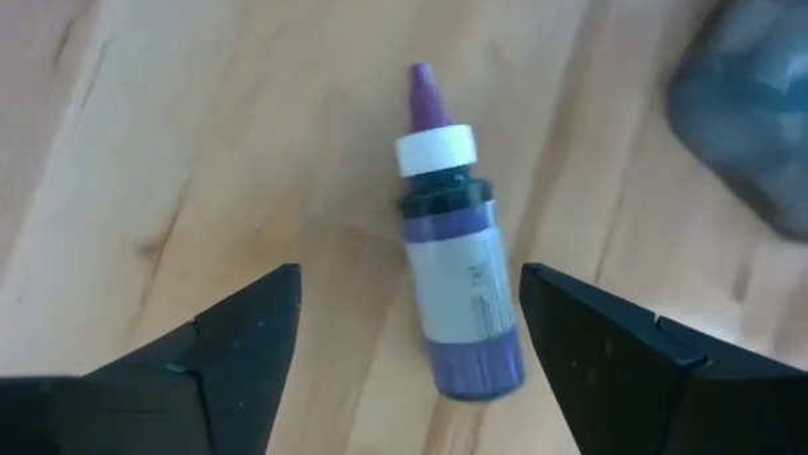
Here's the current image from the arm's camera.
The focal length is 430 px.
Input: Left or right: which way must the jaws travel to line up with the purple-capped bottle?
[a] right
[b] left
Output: a
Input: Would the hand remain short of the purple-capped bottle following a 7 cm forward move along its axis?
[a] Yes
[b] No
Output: b
